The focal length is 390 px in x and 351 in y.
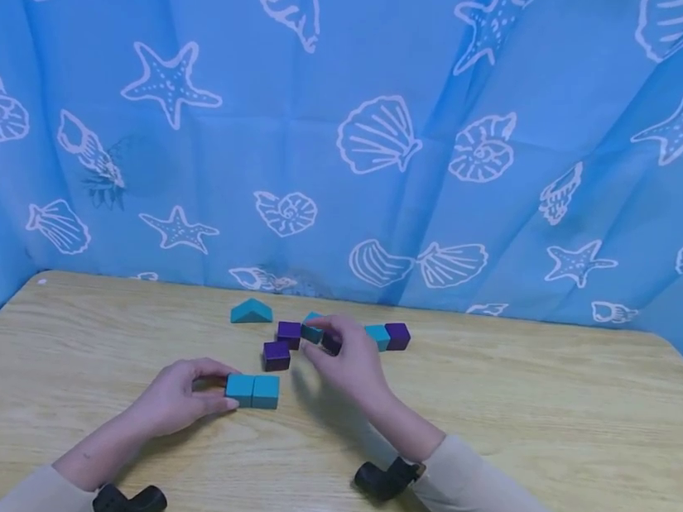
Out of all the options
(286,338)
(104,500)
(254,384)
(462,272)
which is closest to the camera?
(104,500)

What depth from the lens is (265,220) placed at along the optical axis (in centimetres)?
52.2

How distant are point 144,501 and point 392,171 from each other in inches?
17.49

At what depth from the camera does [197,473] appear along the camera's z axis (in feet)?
1.244

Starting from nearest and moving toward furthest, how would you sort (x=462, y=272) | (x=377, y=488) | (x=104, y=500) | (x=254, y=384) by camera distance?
(x=104, y=500) < (x=377, y=488) < (x=254, y=384) < (x=462, y=272)

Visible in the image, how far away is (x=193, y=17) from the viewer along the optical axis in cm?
35.4

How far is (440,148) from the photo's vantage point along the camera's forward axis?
0.433 m

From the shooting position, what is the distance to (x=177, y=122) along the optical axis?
41.2cm

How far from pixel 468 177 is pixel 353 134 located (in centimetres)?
14.9

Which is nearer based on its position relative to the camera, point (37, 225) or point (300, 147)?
point (300, 147)

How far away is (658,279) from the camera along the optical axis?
59.8 cm

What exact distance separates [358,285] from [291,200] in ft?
0.597

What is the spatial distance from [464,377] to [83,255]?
0.583 m

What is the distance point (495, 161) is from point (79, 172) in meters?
0.505

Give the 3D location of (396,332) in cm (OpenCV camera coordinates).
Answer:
(7.4, 11.6, 54.4)

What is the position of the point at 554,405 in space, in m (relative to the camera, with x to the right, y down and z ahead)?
(0.268, 0.211, 0.521)

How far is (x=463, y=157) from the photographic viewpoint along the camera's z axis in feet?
1.549

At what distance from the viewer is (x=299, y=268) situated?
0.592 metres

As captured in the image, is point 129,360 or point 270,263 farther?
point 270,263

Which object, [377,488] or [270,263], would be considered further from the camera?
[270,263]

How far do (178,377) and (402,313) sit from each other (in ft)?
1.180

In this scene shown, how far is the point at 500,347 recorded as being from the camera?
0.595 meters

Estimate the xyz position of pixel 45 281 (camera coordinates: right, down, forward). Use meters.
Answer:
(-0.457, 0.044, 0.568)
